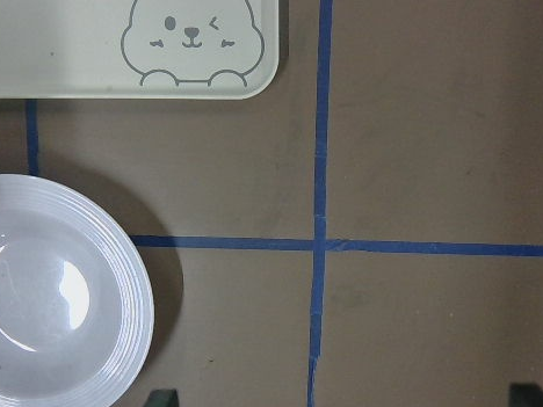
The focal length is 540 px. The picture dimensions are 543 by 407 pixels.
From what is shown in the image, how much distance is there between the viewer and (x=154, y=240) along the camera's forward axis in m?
0.476

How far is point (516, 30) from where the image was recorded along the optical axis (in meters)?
0.422

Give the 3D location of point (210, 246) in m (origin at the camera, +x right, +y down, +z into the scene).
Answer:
(-0.053, 0.037, 0.473)

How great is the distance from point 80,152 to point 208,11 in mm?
161

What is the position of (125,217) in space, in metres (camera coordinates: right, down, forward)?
(-0.126, 0.012, 0.475)

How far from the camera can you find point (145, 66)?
1.468 feet

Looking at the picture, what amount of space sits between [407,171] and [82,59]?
11.22 inches

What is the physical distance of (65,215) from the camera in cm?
45.0

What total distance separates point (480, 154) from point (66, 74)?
1.153 feet

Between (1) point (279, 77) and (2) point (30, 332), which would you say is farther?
(2) point (30, 332)

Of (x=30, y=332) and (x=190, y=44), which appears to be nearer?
(x=190, y=44)

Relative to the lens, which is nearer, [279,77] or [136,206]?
[279,77]

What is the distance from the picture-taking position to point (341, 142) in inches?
17.66

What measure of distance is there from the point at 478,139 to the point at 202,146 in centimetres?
23.2

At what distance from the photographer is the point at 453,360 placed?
0.474m

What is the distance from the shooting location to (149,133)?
0.460 metres

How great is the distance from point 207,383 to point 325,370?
109 mm

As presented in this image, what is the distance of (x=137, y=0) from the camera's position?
0.438 m

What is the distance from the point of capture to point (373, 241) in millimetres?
461

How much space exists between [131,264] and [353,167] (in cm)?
20.2

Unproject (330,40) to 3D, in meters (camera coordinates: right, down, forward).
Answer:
(0.048, -0.134, 0.435)
